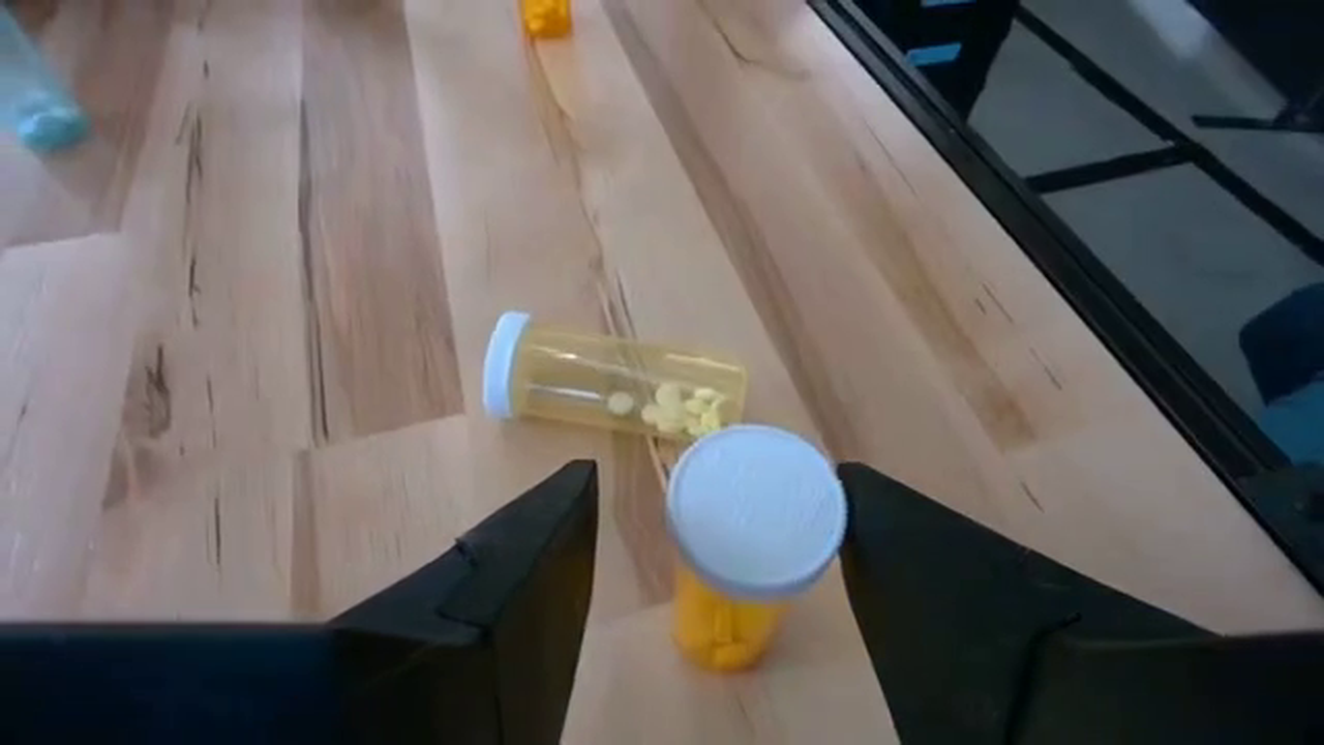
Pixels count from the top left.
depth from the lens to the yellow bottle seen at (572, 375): 0.177 meters
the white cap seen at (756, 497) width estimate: 0.025 meters
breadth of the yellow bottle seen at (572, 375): 0.024 meters
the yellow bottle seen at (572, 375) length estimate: 0.067 meters
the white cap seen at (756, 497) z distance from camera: 0.098 meters
